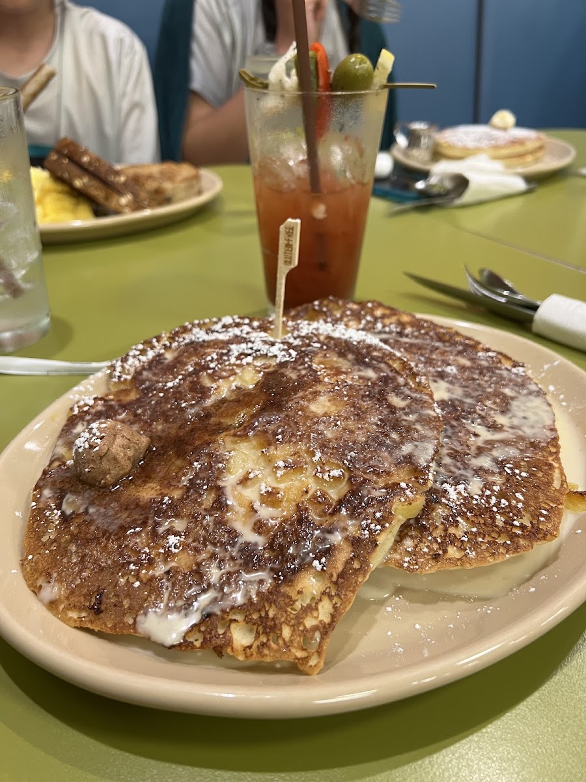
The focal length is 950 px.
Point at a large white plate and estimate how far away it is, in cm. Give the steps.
Position in the image: (133, 218)
Endpoints: (42, 242), (219, 193)
Size in pixels = √((219 − 42)² + (242 − 193)²) = 184 px
Real size ≈ 15.6 cm
Distance from the camera = focal length × real size / size in pixels = 950 × 15.6 / 184 = 80.5 cm
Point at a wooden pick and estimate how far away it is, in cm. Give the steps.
Position in the image: (286, 266)
Endpoints: (275, 337), (292, 219)
Size in pixels = √((292 − 275)² + (337 − 219)²) = 119 px
Real size ≈ 6.8 cm
Distance from the camera = focal length × real size / size in pixels = 950 × 6.8 / 119 = 54.3 cm
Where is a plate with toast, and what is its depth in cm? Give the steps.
Position in the image: (114, 194)
Endpoints: (34, 197), (220, 191)
Size in pixels = √((220 − 34)² + (197 − 191)²) = 186 px
Real size ≈ 16.0 cm
Distance from the camera = focal length × real size / size in pixels = 950 × 16.0 / 186 = 81.7 cm
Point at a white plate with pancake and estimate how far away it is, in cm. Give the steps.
Position in the image: (530, 171)
Endpoints: (395, 159), (575, 156)
Size in pixels = √((575 − 395)² + (159 − 156)²) = 180 px
Real size ≈ 19.2 cm
Distance from the camera = focal length × real size / size in pixels = 950 × 19.2 / 180 = 101.3 cm
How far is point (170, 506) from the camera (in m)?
0.458
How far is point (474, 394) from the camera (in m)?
0.526
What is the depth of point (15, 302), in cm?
62.4
